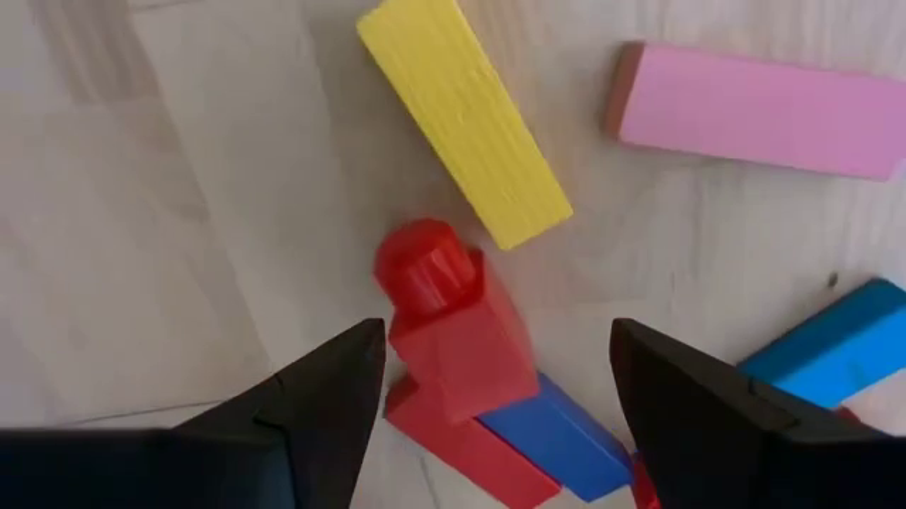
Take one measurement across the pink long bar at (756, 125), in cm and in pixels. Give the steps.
Real span ≈ 2.4 cm
Edge pixels: (751, 161), (765, 63)
Span in pixels = √((765 - 751)² + (161 - 63)²) = 99 px
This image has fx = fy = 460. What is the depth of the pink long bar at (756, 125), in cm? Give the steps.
Distance = focal length × real span / span in pixels = 460 × 2.4 / 99 = 11.2 cm
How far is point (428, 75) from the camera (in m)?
0.113
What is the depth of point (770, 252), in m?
0.147
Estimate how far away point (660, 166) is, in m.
0.136
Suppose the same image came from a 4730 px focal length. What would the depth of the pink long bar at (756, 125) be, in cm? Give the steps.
Distance = focal length × real span / span in pixels = 4730 × 2.4 / 99 = 114.7 cm
